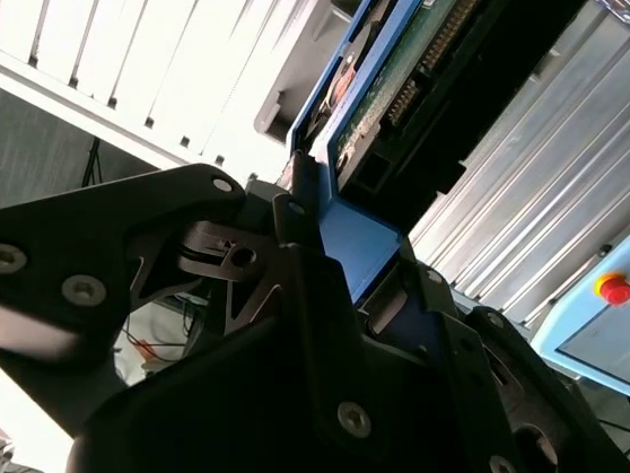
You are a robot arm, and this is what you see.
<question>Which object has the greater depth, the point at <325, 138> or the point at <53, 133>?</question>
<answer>point at <53, 133></answer>
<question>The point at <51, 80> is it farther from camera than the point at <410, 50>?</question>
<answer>Yes.</answer>
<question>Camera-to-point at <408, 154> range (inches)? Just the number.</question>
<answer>4.7</answer>
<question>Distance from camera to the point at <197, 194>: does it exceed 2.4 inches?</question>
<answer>Yes.</answer>
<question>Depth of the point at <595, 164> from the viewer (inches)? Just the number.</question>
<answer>18.5</answer>
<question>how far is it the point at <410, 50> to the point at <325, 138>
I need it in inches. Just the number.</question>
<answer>2.1</answer>
